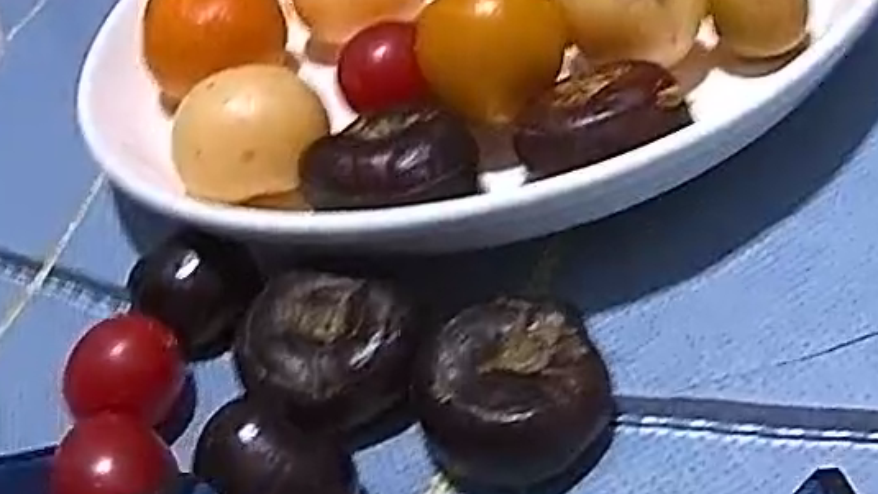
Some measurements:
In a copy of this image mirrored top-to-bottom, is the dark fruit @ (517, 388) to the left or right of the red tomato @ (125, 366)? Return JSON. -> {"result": "right"}
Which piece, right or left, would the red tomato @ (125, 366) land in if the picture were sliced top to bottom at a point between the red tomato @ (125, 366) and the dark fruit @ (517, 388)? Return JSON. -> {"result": "left"}
